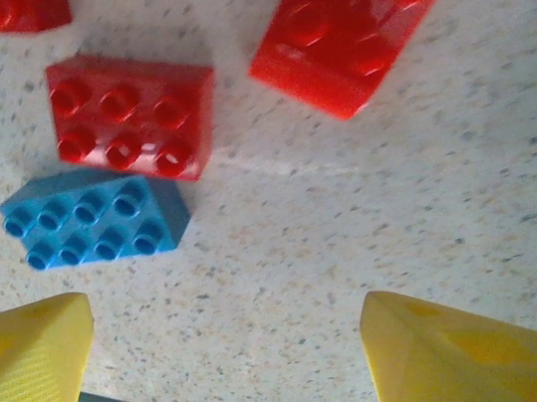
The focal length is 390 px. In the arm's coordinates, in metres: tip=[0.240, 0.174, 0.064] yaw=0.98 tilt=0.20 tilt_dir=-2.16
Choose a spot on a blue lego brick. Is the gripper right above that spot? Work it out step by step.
Blue lego brick: pixel (80, 217)
Spot straight below the gripper: (254, 195)
Error right in the picture ~ -0.057 m
Error up in the picture ~ -0.002 m
Picture right, in the arm's axes = (cos(yaw), sin(yaw)) = (cos(0.98), sin(0.98)) = (0.557, 0.830)
Picture up, in the arm's axes = (-sin(yaw), cos(yaw)) = (-0.830, 0.557)
Move = error right * picture right + error up * picture up = -0.057 * (0.557, 0.830) + (-0.002) * (-0.830, 0.557) = (-0.030, -0.048) m
Goal = tip + move = (0.240, 0.174) + (-0.030, -0.048) = (0.210, 0.126) m
Length of the move = sqrt((-0.030)**2 + (-0.048)**2) = 0.057 m
Lined up (within 0.02 m)? 0.057 >= 0.02, so no
